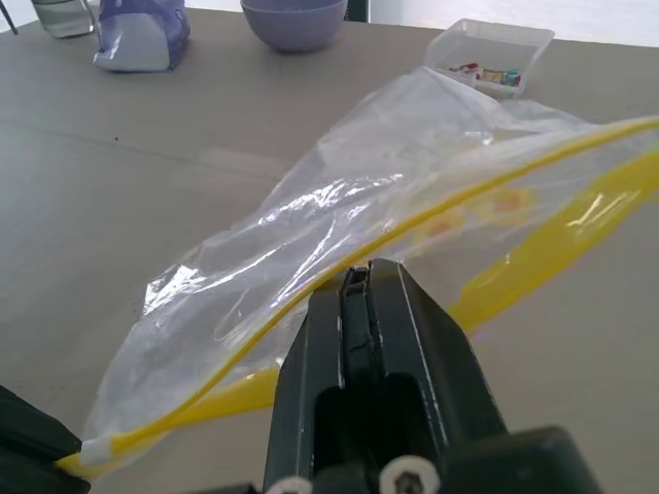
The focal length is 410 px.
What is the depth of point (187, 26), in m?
0.540
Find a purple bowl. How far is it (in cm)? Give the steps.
Location: (286, 25)
Edge pixels: (249, 25), (341, 25)
Span in the image = 341 − 249 = 92 px
Real span ≈ 11.3 cm
Depth = focal length × real span / span in the image = 410 × 11.3 / 92 = 50.4 cm
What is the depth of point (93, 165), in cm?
35.3
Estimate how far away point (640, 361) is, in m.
0.222
